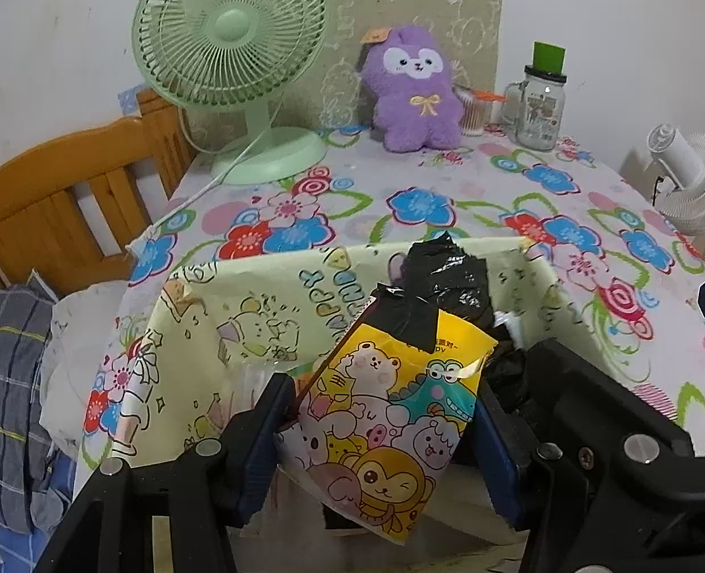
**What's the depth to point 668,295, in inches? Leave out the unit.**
9.9

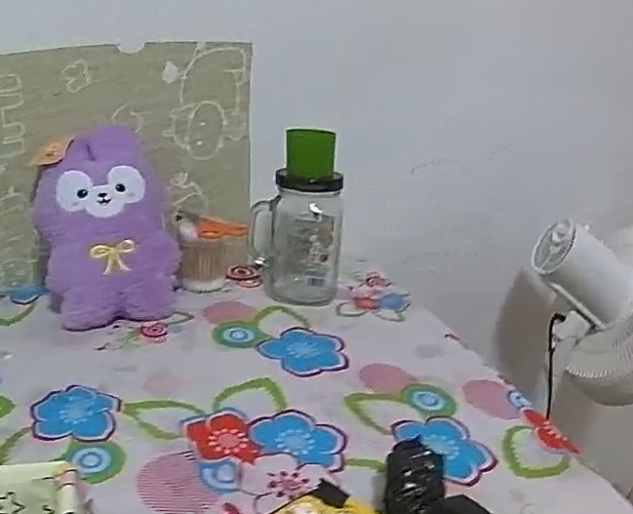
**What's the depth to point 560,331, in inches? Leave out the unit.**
32.2

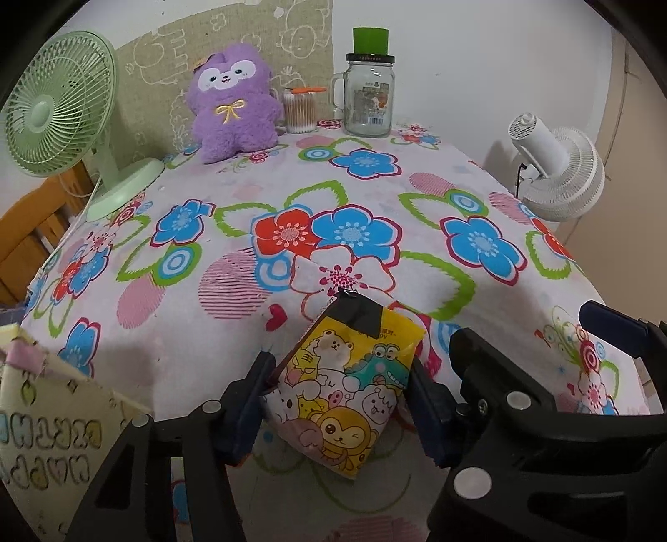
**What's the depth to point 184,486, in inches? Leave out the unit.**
3.4

